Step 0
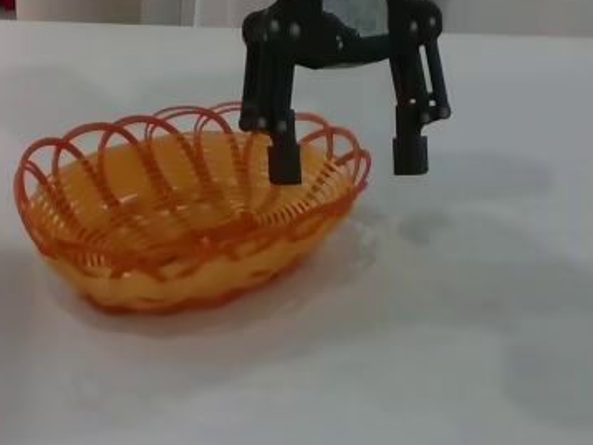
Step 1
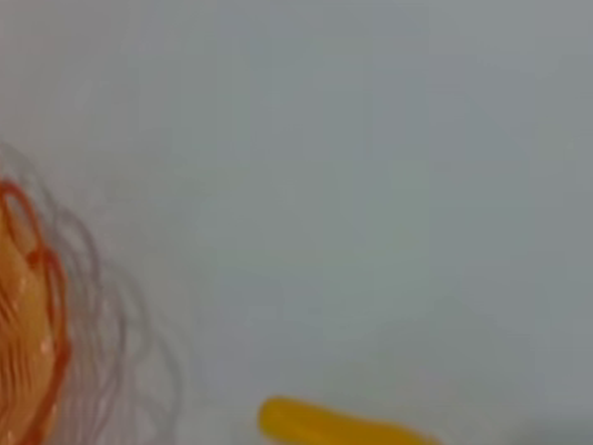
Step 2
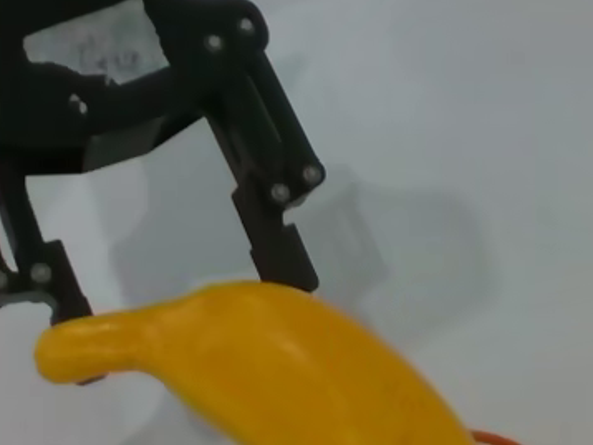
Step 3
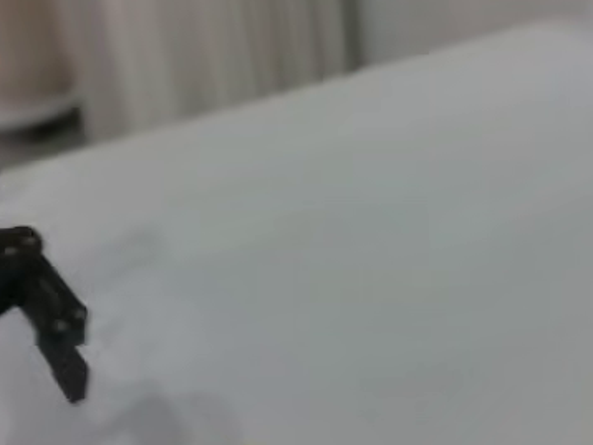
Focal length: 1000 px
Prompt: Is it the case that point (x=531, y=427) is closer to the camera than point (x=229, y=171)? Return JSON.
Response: {"estimate": true}

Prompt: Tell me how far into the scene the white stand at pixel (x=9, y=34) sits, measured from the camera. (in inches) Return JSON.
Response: {"estimate_in": 90.2}

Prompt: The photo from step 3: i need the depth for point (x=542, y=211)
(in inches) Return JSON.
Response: {"estimate_in": 24.0}

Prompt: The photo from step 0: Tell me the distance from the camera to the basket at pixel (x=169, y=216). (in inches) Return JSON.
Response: {"estimate_in": 20.0}

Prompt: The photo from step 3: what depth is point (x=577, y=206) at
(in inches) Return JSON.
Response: {"estimate_in": 23.9}

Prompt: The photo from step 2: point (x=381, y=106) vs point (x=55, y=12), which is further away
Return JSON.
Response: {"estimate": "point (x=381, y=106)"}

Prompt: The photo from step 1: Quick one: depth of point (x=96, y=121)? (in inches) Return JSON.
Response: {"estimate_in": 15.6}

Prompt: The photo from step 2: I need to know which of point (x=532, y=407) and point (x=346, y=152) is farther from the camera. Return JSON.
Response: {"estimate": "point (x=346, y=152)"}

